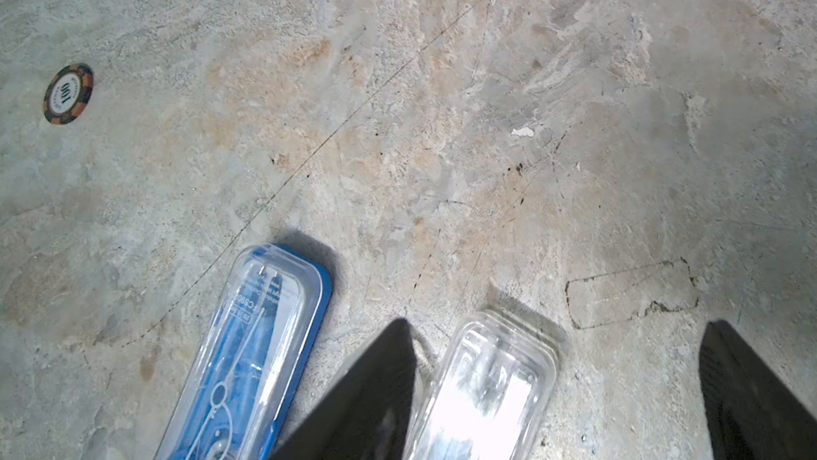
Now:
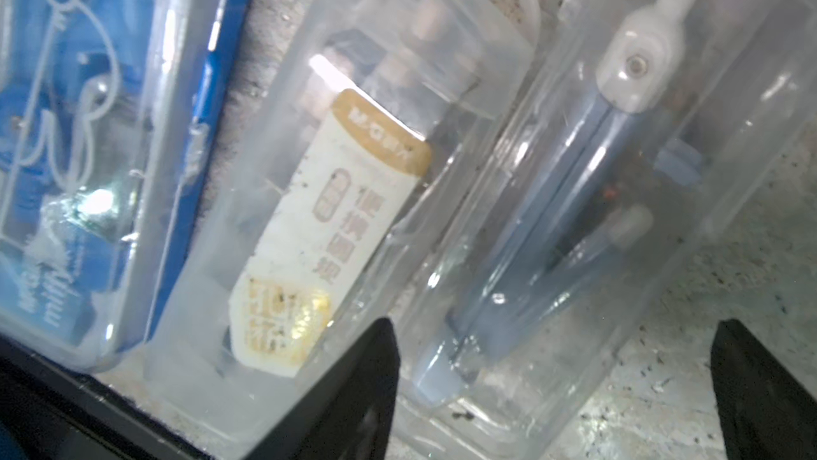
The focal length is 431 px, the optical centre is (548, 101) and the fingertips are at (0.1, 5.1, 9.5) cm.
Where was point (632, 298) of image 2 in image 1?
out of view
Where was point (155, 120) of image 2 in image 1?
out of view
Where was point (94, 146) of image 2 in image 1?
out of view
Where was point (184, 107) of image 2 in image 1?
[255, 455]
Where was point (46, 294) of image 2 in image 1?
out of view
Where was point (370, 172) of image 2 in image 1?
out of view
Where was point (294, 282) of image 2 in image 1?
out of view
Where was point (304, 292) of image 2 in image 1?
out of view
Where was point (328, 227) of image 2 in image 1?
out of view
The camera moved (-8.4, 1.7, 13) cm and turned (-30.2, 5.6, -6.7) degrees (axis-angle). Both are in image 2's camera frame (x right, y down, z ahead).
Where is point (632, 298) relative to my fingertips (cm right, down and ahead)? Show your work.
Same point in image 1: out of view, so can't triangulate
Depth ≈ 10.8 cm
Right of the camera ≈ 2.1 cm
Down from the camera ≈ 4.6 cm
Offset = (right, down, depth) − fingertips = (2.1, 4.6, 10.8) − (0.1, 5.1, 9.5) = (2.0, -0.5, 1.3) cm
Would the fingertips close on that exact spot? maybe
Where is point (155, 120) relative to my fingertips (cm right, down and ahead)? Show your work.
Same point in image 1: out of view, so can't triangulate
Depth ≈ 9.8 cm
Right of the camera = (x − centre x) × depth ÷ focal length = (155 − 548) × 9.8 ÷ 431 = -8.9 cm
Down from the camera = (y − centre y) × depth ÷ focal length = (120 − 101) × 9.8 ÷ 431 = 0.4 cm
Offset = (right, down, depth) − fingertips = (-8.9, 0.4, 9.8) − (0.1, 5.1, 9.5) = (-9.0, -4.7, 0.3) cm
Would the fingertips close on that exact spot? no
